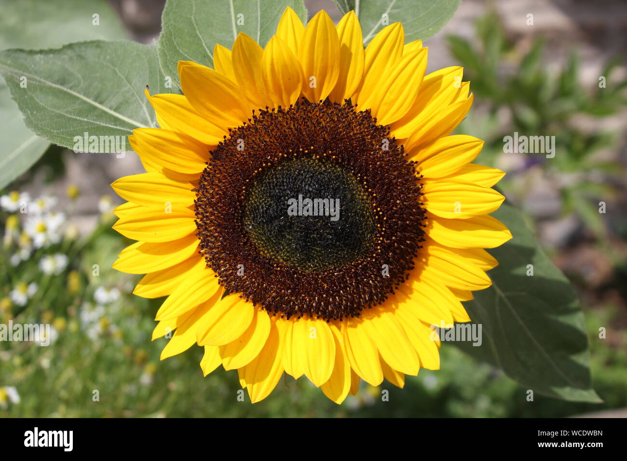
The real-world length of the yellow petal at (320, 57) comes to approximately three centimetres.
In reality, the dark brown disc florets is eight centimetres wide.
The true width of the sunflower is fifteen centimetres.
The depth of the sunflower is twenty-nine centimetres.
